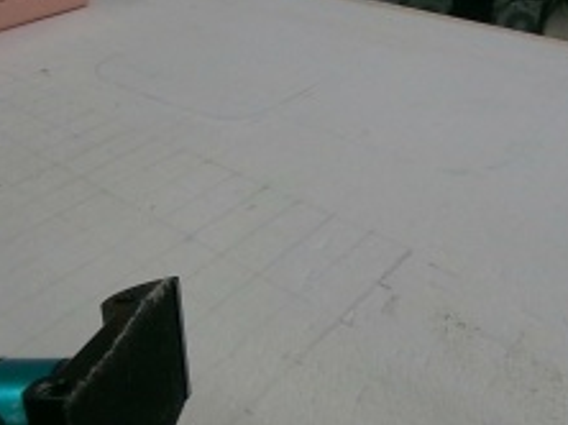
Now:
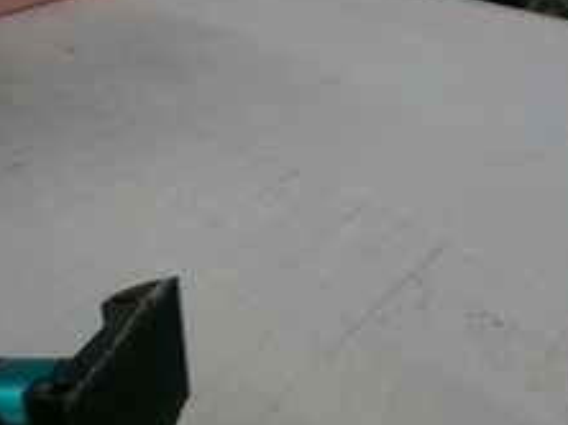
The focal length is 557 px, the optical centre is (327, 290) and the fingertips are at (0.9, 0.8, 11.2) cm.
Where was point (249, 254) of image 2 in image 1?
[222, 266]
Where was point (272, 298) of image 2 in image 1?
[245, 307]
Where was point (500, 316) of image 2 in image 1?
[463, 317]
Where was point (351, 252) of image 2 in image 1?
[321, 261]
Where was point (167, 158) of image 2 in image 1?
[141, 175]
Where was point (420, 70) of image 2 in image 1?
[389, 85]
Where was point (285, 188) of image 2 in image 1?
[256, 201]
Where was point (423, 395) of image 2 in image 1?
[390, 395]
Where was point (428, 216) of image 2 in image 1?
[394, 224]
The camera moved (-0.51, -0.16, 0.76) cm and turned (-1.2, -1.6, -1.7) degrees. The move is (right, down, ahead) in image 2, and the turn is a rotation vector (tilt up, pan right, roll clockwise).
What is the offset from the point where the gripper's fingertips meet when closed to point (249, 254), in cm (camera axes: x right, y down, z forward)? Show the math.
Match in image 1: (222, 266)
Lens distortion: small
With the camera's turn undone = (222, 266) rotated by (1.2, 1.6, 1.7) degrees = (239, 252)
Disparity in x = 239 − 249 = -10 px
Pixels from centre = 239 − 327 = -88 px
Depth = (focal length × move right − pixels from centre × move ahead) ÷ disparity = (557 × (-0.51) − (-88) × 0.76) ÷ (-10) = (-284.07 − (-66.88)) ÷ (-10) = -217.19 ÷ (-10) = 21.7 cm
Right of the camera = (x − centre x) × depth ÷ focal length = (249 − 327) × 21.7 ÷ 557 = -3.0 cm
Down from the camera = (y − centre y) × depth ÷ focal length = (254 − 290) × 21.7 ÷ 557 = -1.4 cm
From the fingertips = (right, down, depth) − fingertips = (-3.0, -1.4, 21.7) − (0.9, 0.8, 11.2) = (-3.9, -2.2, 10.5) cm
Is that point where the fingertips would close? no
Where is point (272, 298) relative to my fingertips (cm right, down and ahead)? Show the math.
Match in image 1: (245, 307)
Lens distortion: small, but the shift is too small to rely on once the turn is undone
Estimated depth ≈ 19.2 cm
Right of the camera = (x − centre x) × depth ÷ focal length = (272 − 327) × 19.2 ÷ 557 = -1.9 cm
Down from the camera = (y − centre y) × depth ÷ focal length = (298 − 290) × 19.2 ÷ 557 = 0.3 cm
From the fingertips = (right, down, depth) − fingertips = (-1.9, 0.3, 19.2) − (0.9, 0.8, 11.2) = (-2.8, -0.5, 8.0) cm
Is that point where the fingertips would close? no
